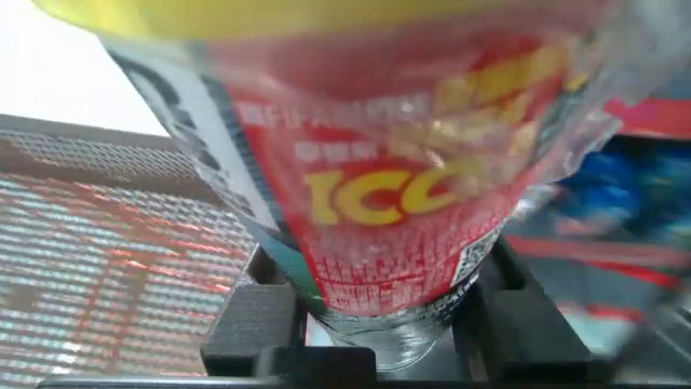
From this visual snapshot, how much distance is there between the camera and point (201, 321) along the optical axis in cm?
37.8

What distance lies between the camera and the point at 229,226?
432mm
